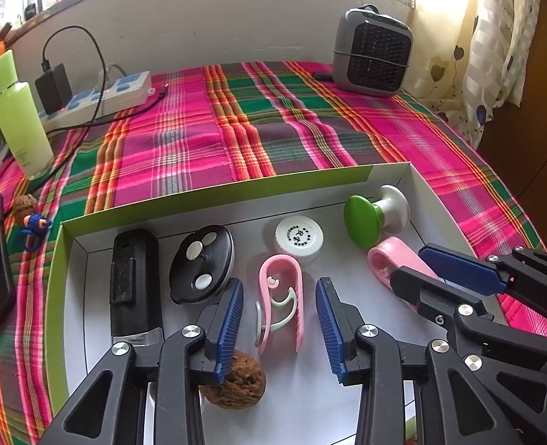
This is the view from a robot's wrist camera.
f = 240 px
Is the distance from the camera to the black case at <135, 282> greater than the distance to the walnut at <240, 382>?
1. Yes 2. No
1
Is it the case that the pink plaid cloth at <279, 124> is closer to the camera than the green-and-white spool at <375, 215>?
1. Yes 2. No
2
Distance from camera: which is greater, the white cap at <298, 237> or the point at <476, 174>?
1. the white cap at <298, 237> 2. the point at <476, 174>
2
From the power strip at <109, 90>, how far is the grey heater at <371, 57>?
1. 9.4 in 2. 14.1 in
2
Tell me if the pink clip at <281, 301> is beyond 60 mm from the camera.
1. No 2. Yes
2
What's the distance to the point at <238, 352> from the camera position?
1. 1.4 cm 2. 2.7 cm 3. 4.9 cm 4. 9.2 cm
4
